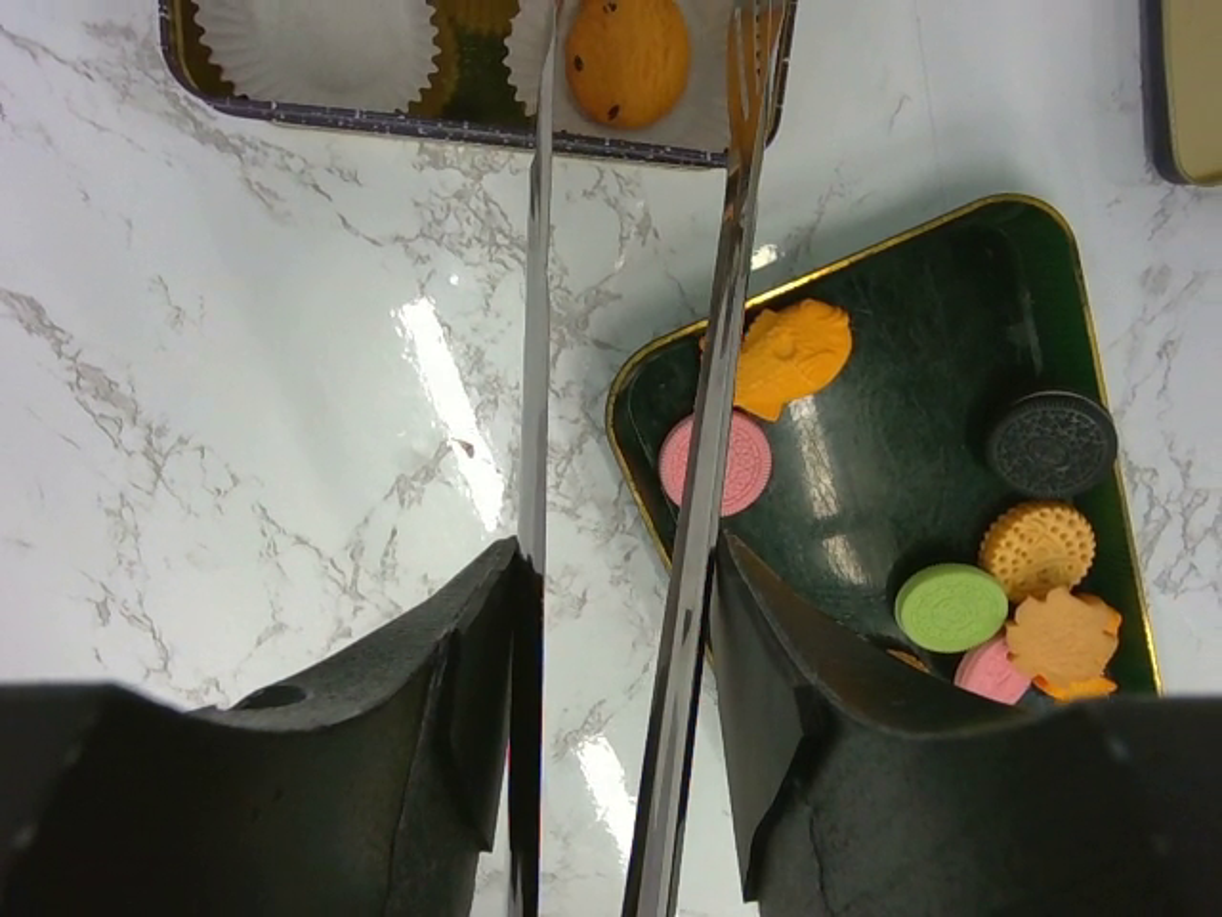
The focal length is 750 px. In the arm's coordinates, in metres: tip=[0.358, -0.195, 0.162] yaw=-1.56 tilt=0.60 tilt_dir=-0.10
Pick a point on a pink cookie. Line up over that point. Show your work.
Pink cookie: at (749, 467)
Spot straight below the gripper: (591, 402)
Offset right in the picture ≈ 0.061 m
Offset up in the picture ≈ -0.025 m
Picture right, in the arm's axes = (cos(yaw), sin(yaw)) = (cos(-1.56), sin(-1.56)) = (0.011, -1.000)
Picture up, in the arm's axes = (-sin(yaw), cos(yaw)) = (1.000, 0.011)
Move = offset right × picture right + offset up × picture up = 0.061 × (0.011, -1.000) + (-0.025) × (1.000, 0.011) = (-0.024, -0.061) m
Goal = tip + move = (0.358, -0.195) + (-0.024, -0.061) = (0.334, -0.256) m
Distance to move = √((-0.024)² + (-0.061)²) = 0.066 m
Lined up to begin with (within 0.02 m)? 0.066 ≥ 0.02, so no
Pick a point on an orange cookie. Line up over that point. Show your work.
Orange cookie: at (1037, 549)
Spot straight below the gripper: (591, 402)
Offset right in the picture ≈ 0.186 m
Offset up in the picture ≈ -0.064 m
Picture right, in the arm's axes = (cos(yaw), sin(yaw)) = (cos(-1.56), sin(-1.56)) = (0.011, -1.000)
Picture up, in the arm's axes = (-sin(yaw), cos(yaw)) = (1.000, 0.011)
Move = offset right × picture right + offset up × picture up = 0.186 × (0.011, -1.000) + (-0.064) × (1.000, 0.011) = (-0.062, -0.187) m
Goal = tip + move = (0.358, -0.195) + (-0.062, -0.187) = (0.296, -0.382) m
Distance to move = √((-0.062)² + (-0.187)²) = 0.197 m
Lined up to begin with (within 0.02 m)? 0.197 ≥ 0.02, so no
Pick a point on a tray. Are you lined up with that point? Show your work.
Tray: at (969, 314)
Spot straight below the gripper: (591, 402)
Offset right in the picture ≈ 0.147 m
Offset up in the picture ≈ 0.033 m
Picture right, in the arm's axes = (cos(yaw), sin(yaw)) = (cos(-1.56), sin(-1.56)) = (0.011, -1.000)
Picture up, in the arm's axes = (-sin(yaw), cos(yaw)) = (1.000, 0.011)
Move = offset right × picture right + offset up × picture up = 0.147 × (0.011, -1.000) + 0.033 × (1.000, 0.011) = (0.035, -0.147) m
Goal = tip + move = (0.358, -0.195) + (0.035, -0.147) = (0.393, -0.342) m
Distance to move = √(0.035² + (-0.147)²) = 0.151 m
Lined up (within 0.02 m)? 0.151 ≥ 0.02, so no
